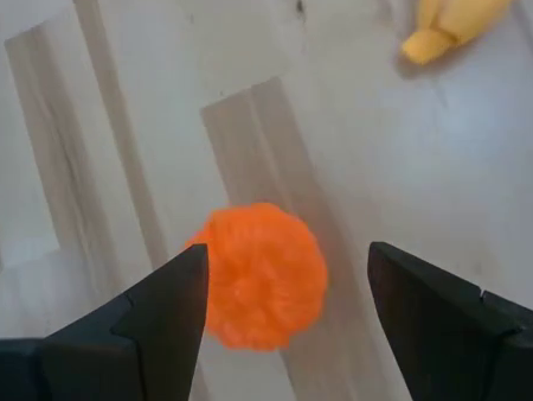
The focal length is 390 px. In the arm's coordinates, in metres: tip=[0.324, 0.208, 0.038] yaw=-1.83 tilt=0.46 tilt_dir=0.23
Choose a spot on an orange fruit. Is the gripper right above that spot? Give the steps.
Orange fruit: pixel (262, 275)
Where the gripper would land: (298, 249)
Gap right in the image ≈ -0.011 m
Gap up in the image ≈ -0.008 m
Image right, in the arm's axes = (cos(yaw), sin(yaw)) = (cos(-1.83), sin(-1.83)) = (-0.256, -0.967)
Image up, in the arm's axes = (-sin(yaw), cos(yaw)) = (0.967, -0.256)
Move = gap right × image right + gap up × image up = -0.011 × (-0.256, -0.967) + (-0.008) × (0.967, -0.256) = (-0.005, 0.013) m
Target = tip + move = (0.324, 0.208) + (-0.005, 0.013) = (0.319, 0.221) m
Distance to move = √((-0.005)² + 0.013²) = 0.014 m
Lined up (within 0.02 m)? 0.014 < 0.02, so yes
